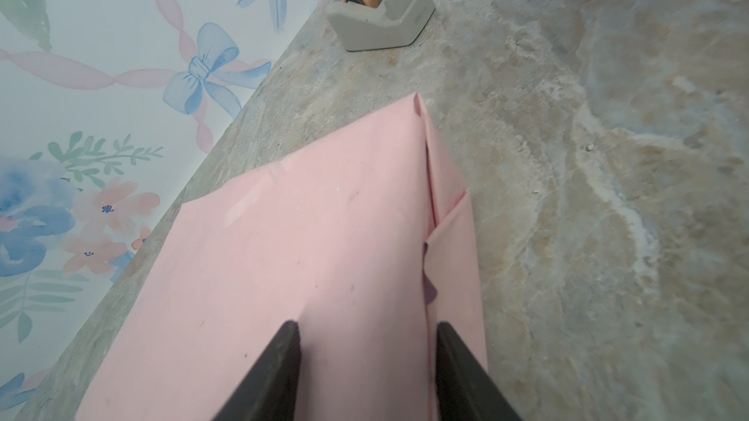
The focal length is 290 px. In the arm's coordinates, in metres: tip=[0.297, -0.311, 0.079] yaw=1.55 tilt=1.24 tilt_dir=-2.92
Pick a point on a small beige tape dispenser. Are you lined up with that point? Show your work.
Small beige tape dispenser: pixel (380, 13)
Going straight down, the gripper lands at: (367, 338)
Gap right in the image ~ -0.002 m
Gap up in the image ~ 0.278 m
Image right, in the arm's axes = (cos(yaw), sin(yaw)) = (cos(1.55), sin(1.55)) = (0.021, 1.000)
Image up, in the arm's axes = (-sin(yaw), cos(yaw)) = (-1.000, 0.021)
Move = gap right * image right + gap up * image up = -0.002 * (0.021, 1.000) + 0.278 * (-1.000, 0.021) = (-0.278, 0.004) m
Target = tip + move = (0.297, -0.311) + (-0.278, 0.004) = (0.019, -0.307) m
Length of the move = sqrt((-0.278)**2 + 0.004**2) = 0.278 m
Lined up (within 0.02 m)? 0.278 >= 0.02, so no
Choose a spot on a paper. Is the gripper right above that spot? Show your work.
Paper: pixel (302, 243)
Going straight down, the gripper lands at: (367, 338)
Gap right in the image ~ -0.021 m
Gap up in the image ~ 0.033 m
Image right, in the arm's axes = (cos(yaw), sin(yaw)) = (cos(1.55), sin(1.55)) = (0.021, 1.000)
Image up, in the arm's axes = (-sin(yaw), cos(yaw)) = (-1.000, 0.021)
Move = gap right * image right + gap up * image up = -0.021 * (0.021, 1.000) + 0.033 * (-1.000, 0.021) = (-0.033, -0.020) m
Target = tip + move = (0.297, -0.311) + (-0.033, -0.020) = (0.264, -0.331) m
Length of the move = sqrt((-0.033)**2 + (-0.020)**2) = 0.039 m
Lined up (within 0.02 m)? 0.039 >= 0.02, so no
